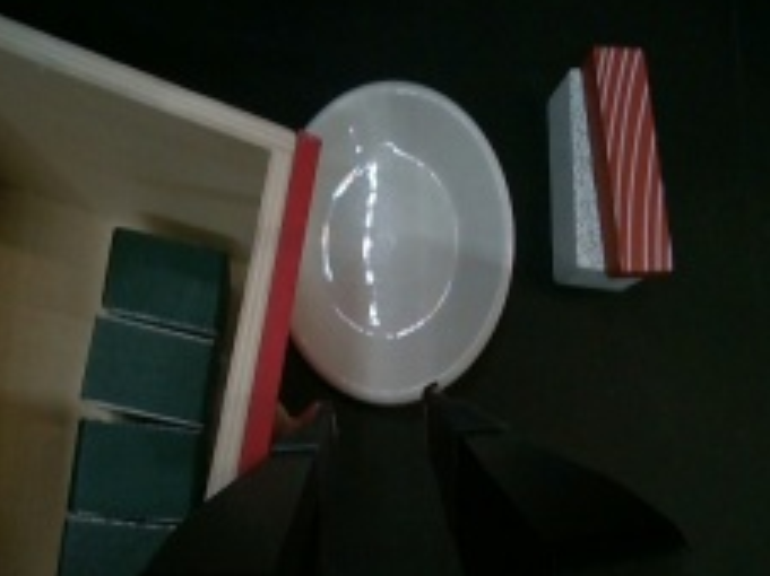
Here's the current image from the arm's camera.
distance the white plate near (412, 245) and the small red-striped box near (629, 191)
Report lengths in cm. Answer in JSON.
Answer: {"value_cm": 9.4}
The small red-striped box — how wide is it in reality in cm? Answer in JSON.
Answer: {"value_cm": 2.7}
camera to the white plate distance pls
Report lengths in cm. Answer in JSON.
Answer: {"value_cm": 23.6}
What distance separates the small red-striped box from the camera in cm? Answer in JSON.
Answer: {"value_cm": 22.5}
